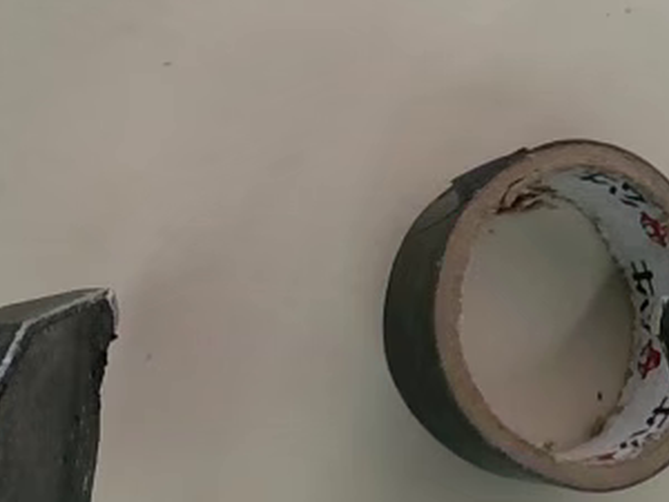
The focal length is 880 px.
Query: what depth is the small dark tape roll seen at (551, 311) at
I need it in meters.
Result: 0.139
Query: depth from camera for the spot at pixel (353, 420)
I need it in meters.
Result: 0.124
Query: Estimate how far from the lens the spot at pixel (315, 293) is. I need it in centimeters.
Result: 12.6
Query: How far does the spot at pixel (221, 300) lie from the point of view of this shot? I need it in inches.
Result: 4.8
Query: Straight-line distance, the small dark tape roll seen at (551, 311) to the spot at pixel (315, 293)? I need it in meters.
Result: 0.039
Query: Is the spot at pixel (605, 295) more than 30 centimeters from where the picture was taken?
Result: No.
